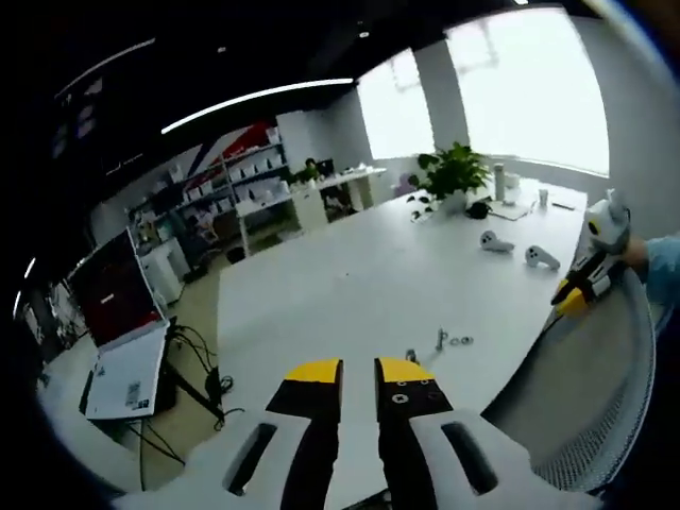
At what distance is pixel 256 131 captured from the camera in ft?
16.51

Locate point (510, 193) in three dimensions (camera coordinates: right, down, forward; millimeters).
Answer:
(1042, -433, 1196)

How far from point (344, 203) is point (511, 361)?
452.4 centimetres

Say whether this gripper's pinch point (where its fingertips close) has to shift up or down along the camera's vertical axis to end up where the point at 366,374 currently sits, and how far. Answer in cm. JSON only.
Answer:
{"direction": "down", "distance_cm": 18.4}

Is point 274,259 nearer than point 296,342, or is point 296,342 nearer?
point 296,342

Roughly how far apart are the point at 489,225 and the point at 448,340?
0.67 metres

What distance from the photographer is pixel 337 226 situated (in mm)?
1270

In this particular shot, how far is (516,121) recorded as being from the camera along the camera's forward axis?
63.10 inches

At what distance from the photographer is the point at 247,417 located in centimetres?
5.5

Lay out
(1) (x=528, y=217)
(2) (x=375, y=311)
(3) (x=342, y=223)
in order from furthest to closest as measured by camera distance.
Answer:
(3) (x=342, y=223)
(1) (x=528, y=217)
(2) (x=375, y=311)

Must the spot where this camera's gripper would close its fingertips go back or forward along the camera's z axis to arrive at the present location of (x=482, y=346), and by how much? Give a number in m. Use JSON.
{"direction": "forward", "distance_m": 0.265}

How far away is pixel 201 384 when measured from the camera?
1.33 m

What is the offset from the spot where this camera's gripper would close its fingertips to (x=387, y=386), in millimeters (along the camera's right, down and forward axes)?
(16, 2, -43)

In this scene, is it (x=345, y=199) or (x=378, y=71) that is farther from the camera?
(x=345, y=199)

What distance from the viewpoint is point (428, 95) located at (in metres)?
2.40

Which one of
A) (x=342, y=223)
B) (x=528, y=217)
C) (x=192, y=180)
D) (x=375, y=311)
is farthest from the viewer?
(x=192, y=180)

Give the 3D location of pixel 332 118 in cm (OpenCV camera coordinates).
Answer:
(-61.0, -380.1, 523.8)

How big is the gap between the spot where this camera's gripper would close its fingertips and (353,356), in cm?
37.6

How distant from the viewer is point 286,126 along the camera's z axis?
207.80 inches

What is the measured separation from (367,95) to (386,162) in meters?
1.54

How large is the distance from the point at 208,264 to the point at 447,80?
521.3 cm

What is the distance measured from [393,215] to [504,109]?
79.98 inches

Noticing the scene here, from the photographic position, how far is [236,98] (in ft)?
10.65

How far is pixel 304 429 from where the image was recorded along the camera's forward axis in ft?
0.18

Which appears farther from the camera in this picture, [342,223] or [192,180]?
[192,180]

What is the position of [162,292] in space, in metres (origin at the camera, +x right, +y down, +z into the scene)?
(-3.052, 0.539, 2.564)

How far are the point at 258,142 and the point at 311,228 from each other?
3709mm
